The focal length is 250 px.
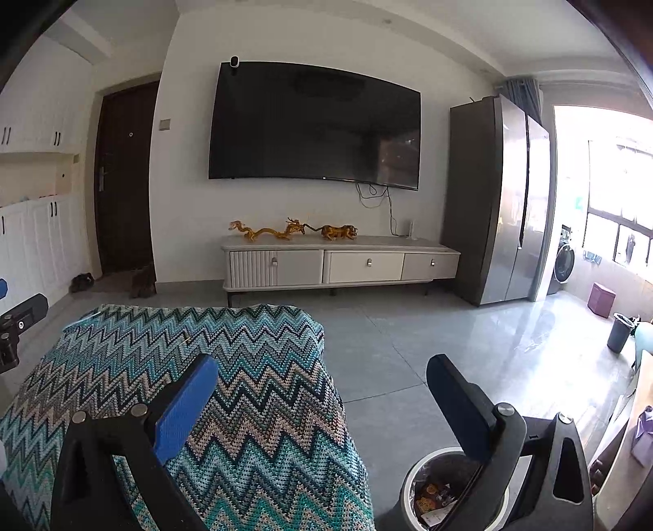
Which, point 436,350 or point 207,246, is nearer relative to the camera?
point 436,350

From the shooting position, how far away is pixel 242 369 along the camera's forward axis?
373mm

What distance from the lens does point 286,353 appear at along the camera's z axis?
1.392 ft

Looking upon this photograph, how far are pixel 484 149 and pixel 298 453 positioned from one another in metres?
2.165

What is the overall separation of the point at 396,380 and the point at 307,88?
186.6cm

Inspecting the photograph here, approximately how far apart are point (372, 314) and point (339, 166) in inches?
40.98

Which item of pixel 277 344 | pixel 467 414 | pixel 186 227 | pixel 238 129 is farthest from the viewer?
pixel 186 227

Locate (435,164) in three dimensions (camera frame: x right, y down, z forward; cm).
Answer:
(99.1, -105.1, 185.9)

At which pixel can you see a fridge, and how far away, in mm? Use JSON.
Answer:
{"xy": [497, 200], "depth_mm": 1443}

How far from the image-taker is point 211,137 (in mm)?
1310

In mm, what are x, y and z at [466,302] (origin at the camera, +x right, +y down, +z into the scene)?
(1206, 146, 1859)

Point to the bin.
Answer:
(440, 490)

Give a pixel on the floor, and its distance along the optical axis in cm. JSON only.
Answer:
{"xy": [407, 348], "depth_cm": 125.1}

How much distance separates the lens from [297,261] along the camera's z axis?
5.104 ft

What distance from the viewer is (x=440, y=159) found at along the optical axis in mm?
1851

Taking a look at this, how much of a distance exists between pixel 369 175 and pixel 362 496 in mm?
1860

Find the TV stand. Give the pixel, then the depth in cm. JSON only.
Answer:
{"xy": [343, 261], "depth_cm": 164.4}

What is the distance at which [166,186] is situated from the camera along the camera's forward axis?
4.603ft

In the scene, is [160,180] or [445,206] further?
[445,206]

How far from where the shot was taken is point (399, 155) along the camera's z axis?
1.694 meters

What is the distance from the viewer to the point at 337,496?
18.9 cm
